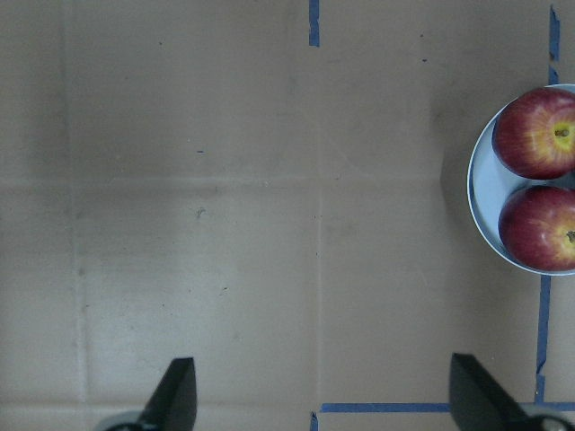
### How far is the apple seen at column 534, row 134 from the end effector fingertips?
Options: 29.1 centimetres | 51.6 centimetres
29.1 centimetres

